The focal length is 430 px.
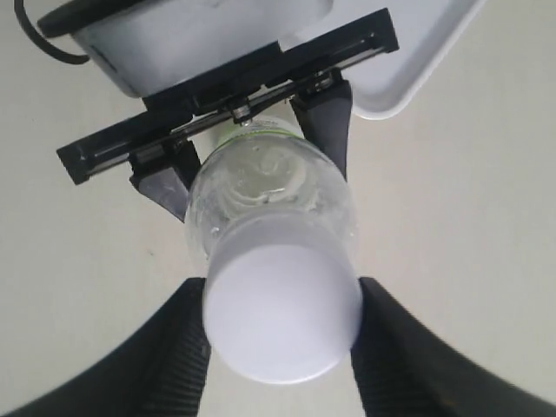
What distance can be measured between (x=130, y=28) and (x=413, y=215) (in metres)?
0.290

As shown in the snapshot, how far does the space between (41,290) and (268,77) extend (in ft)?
0.801

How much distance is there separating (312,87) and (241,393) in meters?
0.147

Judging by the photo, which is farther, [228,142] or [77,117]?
[77,117]

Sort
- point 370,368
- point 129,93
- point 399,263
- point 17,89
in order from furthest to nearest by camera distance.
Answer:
point 399,263 > point 17,89 > point 129,93 > point 370,368

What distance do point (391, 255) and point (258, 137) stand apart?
8.98 inches

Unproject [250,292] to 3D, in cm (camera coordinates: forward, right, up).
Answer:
(9.6, -0.6, -2.2)

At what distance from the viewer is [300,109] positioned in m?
0.192

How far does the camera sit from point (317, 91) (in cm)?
19.0

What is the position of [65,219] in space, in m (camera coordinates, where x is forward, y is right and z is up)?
(0.311, -0.152, -0.020)

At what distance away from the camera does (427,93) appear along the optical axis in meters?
0.347

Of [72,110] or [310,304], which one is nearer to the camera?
[310,304]

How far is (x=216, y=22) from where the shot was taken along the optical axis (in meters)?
0.114

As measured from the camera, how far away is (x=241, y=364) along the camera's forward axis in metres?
0.076

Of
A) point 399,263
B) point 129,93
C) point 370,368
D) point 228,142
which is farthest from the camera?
point 399,263

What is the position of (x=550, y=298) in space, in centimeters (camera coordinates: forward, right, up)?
(37.9, 24.0, -9.3)

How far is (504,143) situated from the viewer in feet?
1.183

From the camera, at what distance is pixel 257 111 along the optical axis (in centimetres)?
18.3

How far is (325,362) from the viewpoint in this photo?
0.076 metres

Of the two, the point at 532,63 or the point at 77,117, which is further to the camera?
the point at 532,63

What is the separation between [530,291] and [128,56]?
0.388 meters

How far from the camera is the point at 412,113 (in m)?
0.346

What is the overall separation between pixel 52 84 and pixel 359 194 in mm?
240
